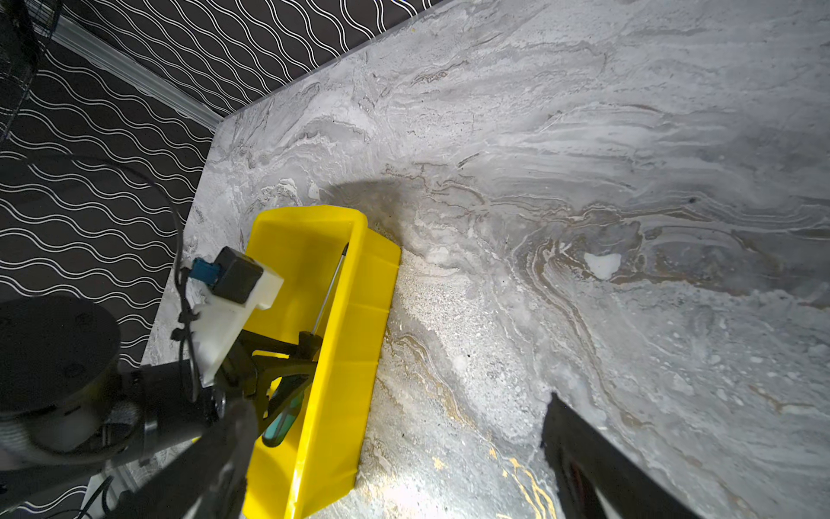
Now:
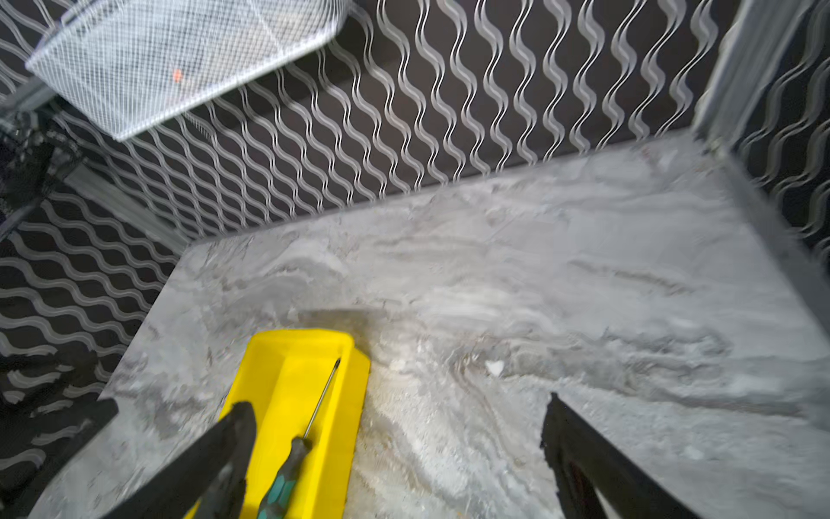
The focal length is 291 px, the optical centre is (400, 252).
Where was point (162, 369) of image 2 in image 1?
[208, 252]
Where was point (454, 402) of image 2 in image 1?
[522, 312]
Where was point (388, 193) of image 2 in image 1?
[434, 1]
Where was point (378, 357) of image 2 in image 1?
[412, 245]
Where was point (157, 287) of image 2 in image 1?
[199, 171]
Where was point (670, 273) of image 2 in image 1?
out of view
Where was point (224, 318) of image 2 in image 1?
[251, 198]
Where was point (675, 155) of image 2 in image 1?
out of view
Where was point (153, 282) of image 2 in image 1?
[196, 166]
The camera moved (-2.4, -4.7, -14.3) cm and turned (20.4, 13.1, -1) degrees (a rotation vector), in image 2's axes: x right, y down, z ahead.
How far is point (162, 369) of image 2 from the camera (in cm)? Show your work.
In image 1: (208, 252)
Lens distortion: small
Without the rotation = (208, 252) rotated by (-20.4, -13.1, 1) degrees = (71, 368)
Shift in x = 71 − 162 = -91 px
Pixels from centre = 71 − 400 = -329 px
Depth = (focal length × move right − pixels from centre × move ahead) ÷ shift = (291 × (-2.4) − (-329) × (-14.3)) ÷ (-91) = (-698.4 − 4704.7) ÷ (-91) = -5403.1 ÷ (-91) = 59.4 cm
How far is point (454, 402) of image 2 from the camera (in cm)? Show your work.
In image 1: (522, 312)
Lens distortion: small, but non-square pixels can throw off triangulation
Depth ≈ 35.1 cm
